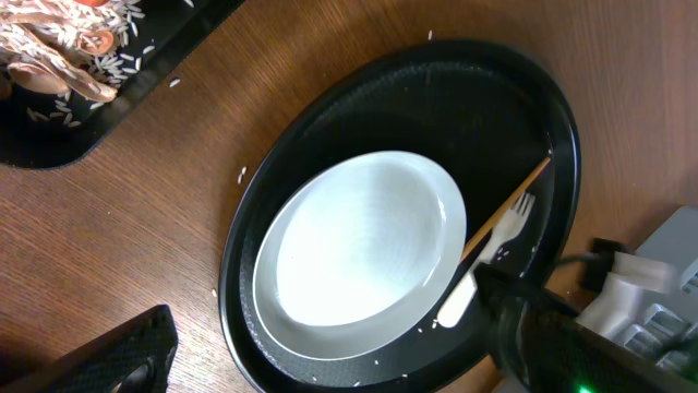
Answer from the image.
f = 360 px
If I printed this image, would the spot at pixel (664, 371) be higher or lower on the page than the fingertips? lower
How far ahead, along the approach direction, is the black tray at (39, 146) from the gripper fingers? 9.0 cm
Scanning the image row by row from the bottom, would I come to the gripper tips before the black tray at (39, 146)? yes
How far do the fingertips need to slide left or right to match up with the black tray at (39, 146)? 14.8 cm to the left
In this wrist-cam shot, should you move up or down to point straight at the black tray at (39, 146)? up
